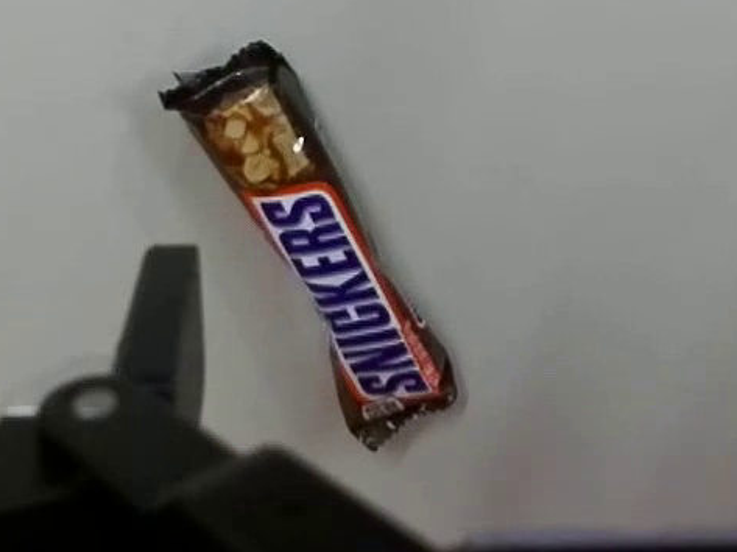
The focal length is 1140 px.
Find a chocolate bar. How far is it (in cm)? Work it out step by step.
Position in the image: (326, 262)
Endpoints: (215, 64), (417, 417)
Span in pixels = sqrt((417 - 215)**2 + (417 - 64)**2) = 407 px
Physical span ~ 12.3 cm
Depth = focal length * physical span / span in pixels = 1140 * 12.3 / 407 = 34.5 cm
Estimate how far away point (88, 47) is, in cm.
32.2
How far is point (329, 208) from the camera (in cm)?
31.7
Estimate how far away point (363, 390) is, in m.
0.34
